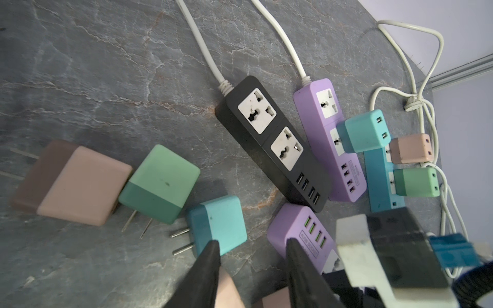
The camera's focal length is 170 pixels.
Question: Working right-to-left across the frame, which of the loose teal plug and the purple strip gets handled last, the loose teal plug or the purple strip?
Answer: The loose teal plug

Question: Turn the photo upside down with a half-turn. Is the loose teal plug then to the left or right of the purple strip?
Answer: Right

